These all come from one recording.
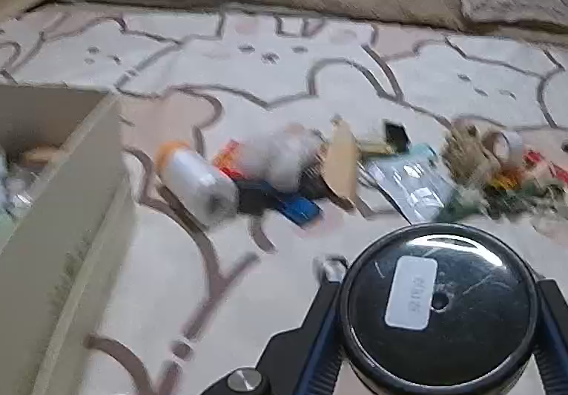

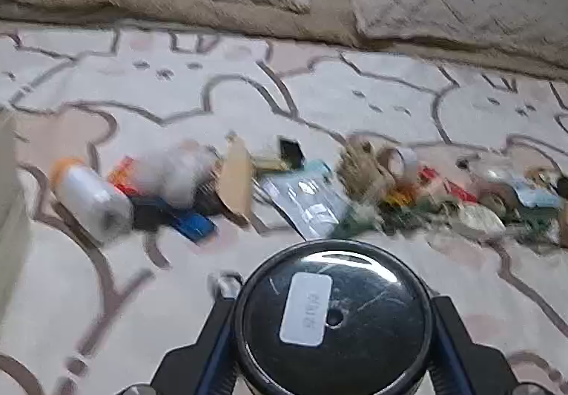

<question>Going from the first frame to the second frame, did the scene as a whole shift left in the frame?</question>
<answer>yes</answer>
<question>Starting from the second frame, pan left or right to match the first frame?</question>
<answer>left</answer>
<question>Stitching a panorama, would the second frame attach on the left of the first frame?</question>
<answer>no</answer>
